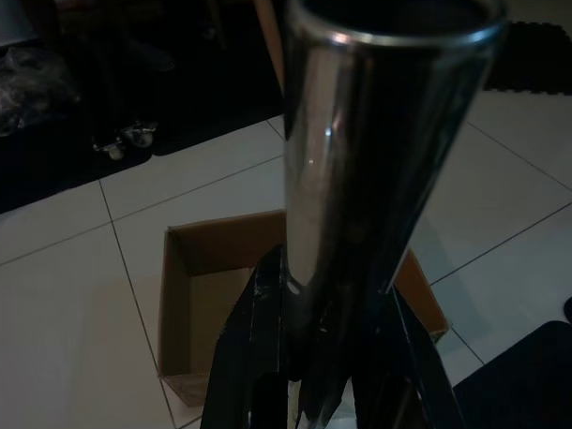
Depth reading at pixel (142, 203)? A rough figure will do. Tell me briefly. Pixel (142, 203) has a depth from the camera of 924 millimetres.
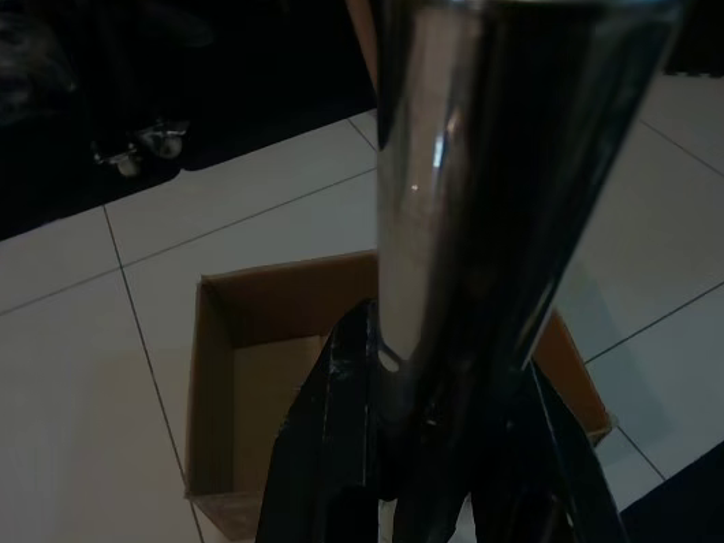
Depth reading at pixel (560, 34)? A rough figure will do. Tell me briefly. Pixel (560, 34) has a depth from the camera of 43 millimetres.
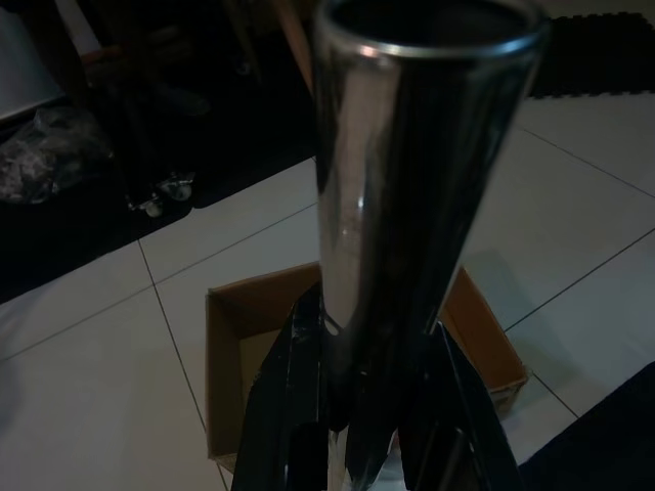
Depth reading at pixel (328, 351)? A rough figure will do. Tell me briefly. Pixel (328, 351) has a depth from the camera of 68 millimetres.
